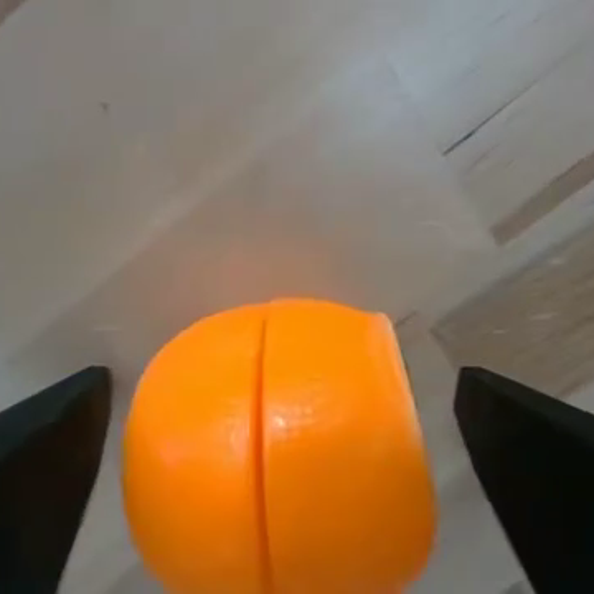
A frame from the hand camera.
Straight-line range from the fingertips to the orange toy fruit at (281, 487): 0.036 meters.
